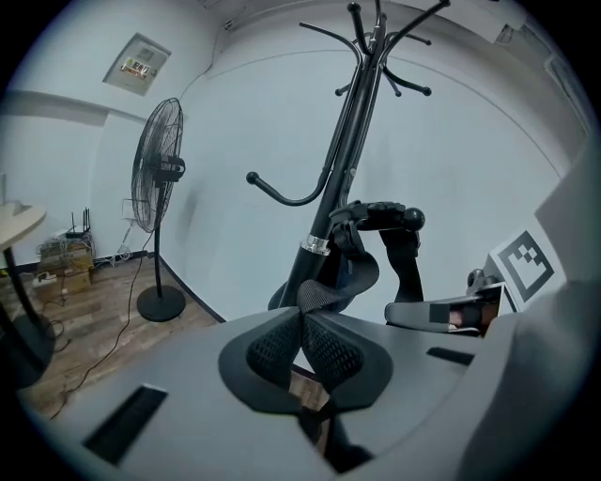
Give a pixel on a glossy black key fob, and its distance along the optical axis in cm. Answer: Not in view.
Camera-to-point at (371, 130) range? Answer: 54.0 cm.
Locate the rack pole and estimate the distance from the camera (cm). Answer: (347, 151), 18.6 cm
